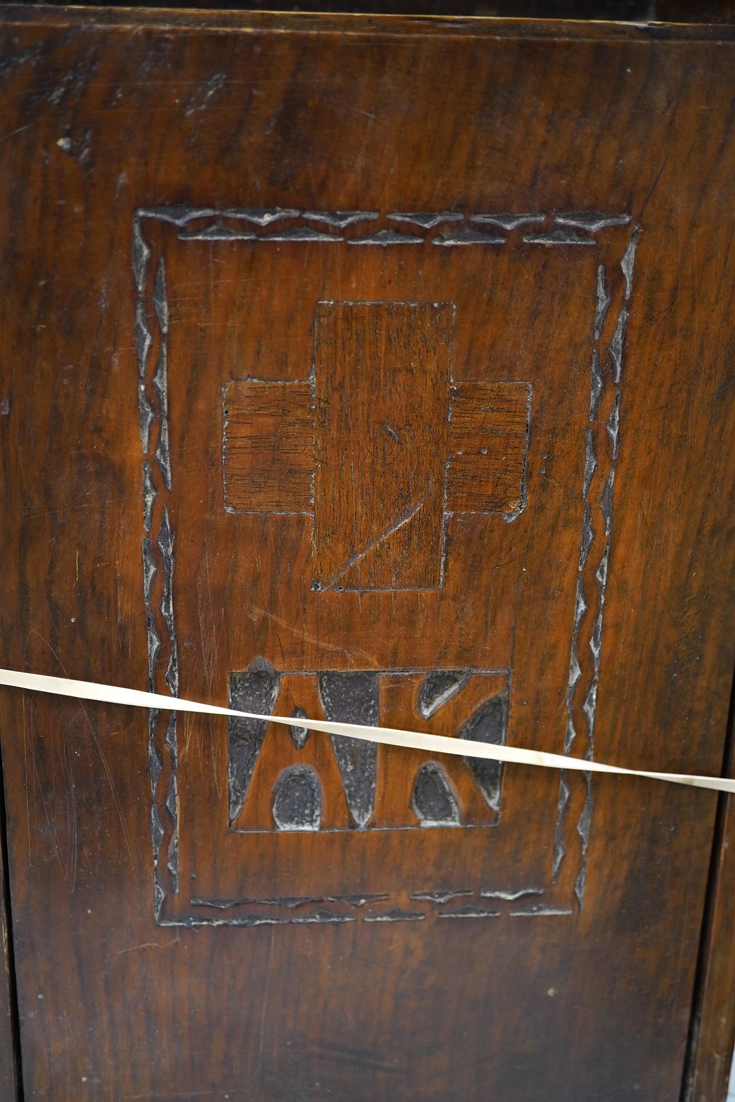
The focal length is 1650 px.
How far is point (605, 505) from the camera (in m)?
0.589
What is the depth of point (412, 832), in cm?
62.3
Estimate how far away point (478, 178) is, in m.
0.546
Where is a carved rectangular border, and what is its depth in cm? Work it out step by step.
Position in the image: (166, 537)
Endpoints: (336, 917), (402, 211)
Size in the image = √((402 - 336)² + (917 - 211)²) = 709 px
Real size ≈ 24.5 cm
Depth = focal length · real size / size in the image = 1650 · 24.5 / 709 = 57.0 cm
